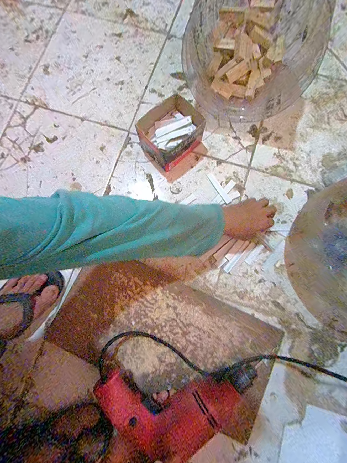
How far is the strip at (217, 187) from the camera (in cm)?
47.2
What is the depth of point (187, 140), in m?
0.420
